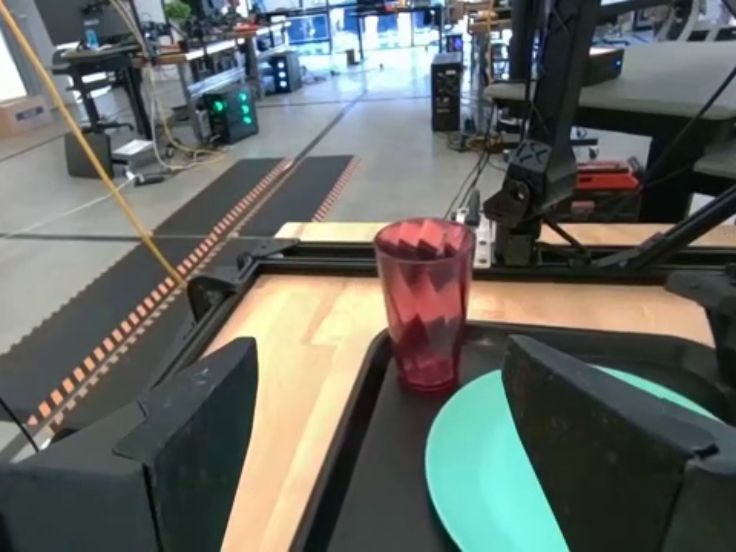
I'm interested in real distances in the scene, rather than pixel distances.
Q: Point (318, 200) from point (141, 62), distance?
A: roughly 186.2 centimetres
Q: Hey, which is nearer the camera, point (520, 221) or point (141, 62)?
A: point (520, 221)
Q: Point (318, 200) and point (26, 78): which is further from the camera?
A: point (26, 78)
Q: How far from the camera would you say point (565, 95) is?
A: roughly 54.6 centimetres
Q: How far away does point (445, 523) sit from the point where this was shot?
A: roughly 35.4 centimetres
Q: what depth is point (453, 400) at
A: roughly 45.3 centimetres
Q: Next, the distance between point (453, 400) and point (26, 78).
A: roughly 676.9 centimetres
